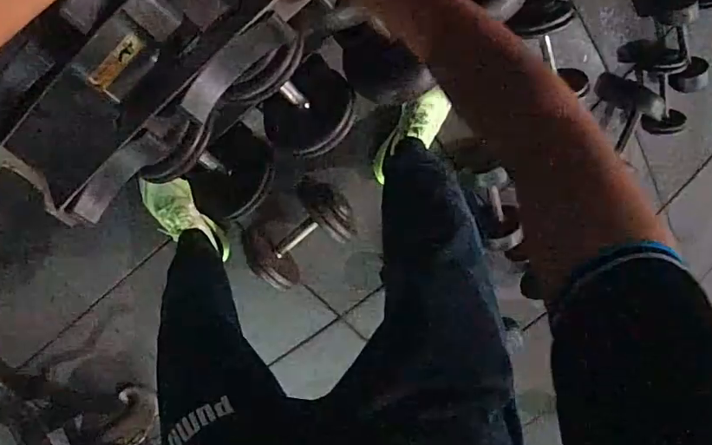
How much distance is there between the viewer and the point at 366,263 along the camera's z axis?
1.442m

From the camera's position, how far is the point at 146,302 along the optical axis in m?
1.355

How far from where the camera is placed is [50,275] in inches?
50.46

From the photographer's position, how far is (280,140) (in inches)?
40.74

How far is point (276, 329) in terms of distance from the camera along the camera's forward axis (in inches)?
54.49

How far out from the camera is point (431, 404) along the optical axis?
0.542m

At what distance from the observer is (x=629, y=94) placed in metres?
1.325

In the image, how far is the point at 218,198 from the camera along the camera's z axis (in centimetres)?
101.8
